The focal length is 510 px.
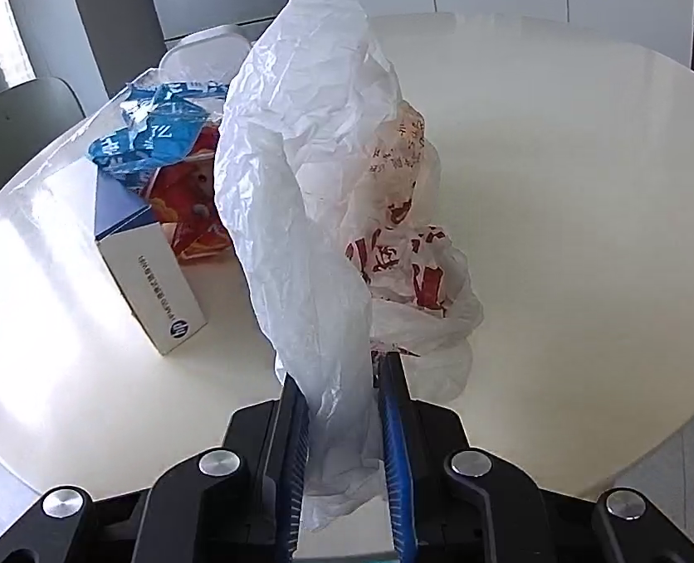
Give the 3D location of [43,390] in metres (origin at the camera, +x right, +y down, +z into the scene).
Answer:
(-0.166, 0.063, 0.242)

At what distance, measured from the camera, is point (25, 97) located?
914 millimetres

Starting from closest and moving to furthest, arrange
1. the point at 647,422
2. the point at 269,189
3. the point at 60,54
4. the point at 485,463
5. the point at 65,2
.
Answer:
the point at 485,463 < the point at 269,189 < the point at 647,422 < the point at 65,2 < the point at 60,54

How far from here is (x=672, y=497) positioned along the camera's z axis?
75.9 cm

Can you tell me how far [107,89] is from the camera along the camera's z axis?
1.549 meters

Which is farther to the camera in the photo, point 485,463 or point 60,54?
point 60,54

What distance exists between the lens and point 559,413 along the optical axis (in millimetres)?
187

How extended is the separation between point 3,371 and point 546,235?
331mm

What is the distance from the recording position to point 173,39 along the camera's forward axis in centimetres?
150.7

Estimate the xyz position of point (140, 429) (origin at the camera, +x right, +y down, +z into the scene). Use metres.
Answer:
(-0.094, 0.069, 0.215)

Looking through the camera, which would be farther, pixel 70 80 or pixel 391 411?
pixel 70 80

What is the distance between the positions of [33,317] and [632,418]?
0.343 m

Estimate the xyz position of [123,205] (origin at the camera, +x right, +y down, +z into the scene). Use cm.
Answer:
(-10.4, -3.4, 22.0)

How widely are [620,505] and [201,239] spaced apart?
0.871ft

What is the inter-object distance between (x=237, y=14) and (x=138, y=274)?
1.474m

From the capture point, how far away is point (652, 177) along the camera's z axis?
0.963 feet

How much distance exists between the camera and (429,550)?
0.217ft

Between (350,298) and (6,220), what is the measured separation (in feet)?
1.527

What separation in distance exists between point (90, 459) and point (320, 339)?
0.547 ft

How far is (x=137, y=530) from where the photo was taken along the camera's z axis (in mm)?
68

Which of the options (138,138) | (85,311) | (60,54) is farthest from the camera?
(60,54)

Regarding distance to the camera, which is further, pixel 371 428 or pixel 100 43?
pixel 100 43

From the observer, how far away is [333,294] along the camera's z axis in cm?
10.5
